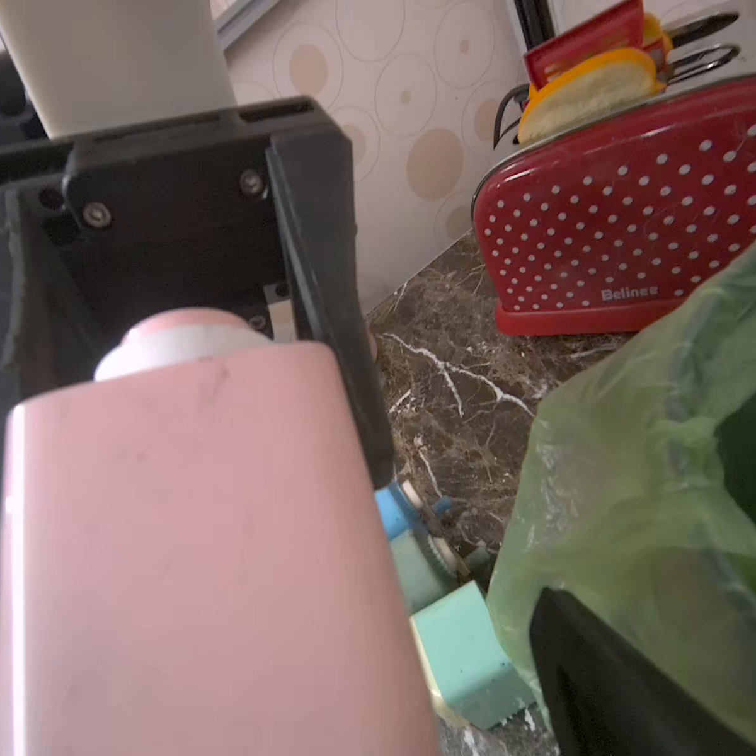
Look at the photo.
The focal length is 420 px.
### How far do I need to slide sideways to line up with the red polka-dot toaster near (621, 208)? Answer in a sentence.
The TCP must translate sideways to align with the red polka-dot toaster near (621, 208), by 0.232 m to the right.

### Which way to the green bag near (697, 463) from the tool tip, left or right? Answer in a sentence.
Relative to the gripper, the green bag near (697, 463) is on the right.

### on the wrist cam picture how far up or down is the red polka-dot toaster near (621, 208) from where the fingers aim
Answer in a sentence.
In the wrist view, the vertical jog that puts the tool tip in line with the red polka-dot toaster near (621, 208) is 0.048 m up.

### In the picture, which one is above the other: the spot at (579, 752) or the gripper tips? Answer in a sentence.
In the picture, the gripper tips are above the spot at (579, 752).

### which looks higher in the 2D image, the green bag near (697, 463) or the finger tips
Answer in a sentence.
The green bag near (697, 463) is higher in the 2D image.

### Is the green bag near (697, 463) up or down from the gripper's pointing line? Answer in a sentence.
To aim directly at the green bag near (697, 463), the end effector must shift, in its own frame, up.

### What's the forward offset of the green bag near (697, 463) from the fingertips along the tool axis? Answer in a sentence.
The green bag near (697, 463) lies ahead of the gripper tips, along the gripper axis, by 0.026 m.

